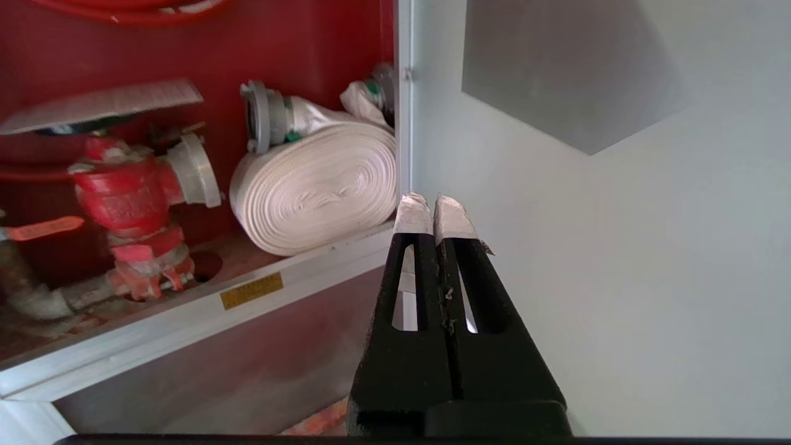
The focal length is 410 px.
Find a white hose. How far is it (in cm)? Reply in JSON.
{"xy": [314, 189], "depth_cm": 63.7}
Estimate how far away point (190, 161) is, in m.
0.536
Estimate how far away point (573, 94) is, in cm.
31.4
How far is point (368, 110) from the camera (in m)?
0.649
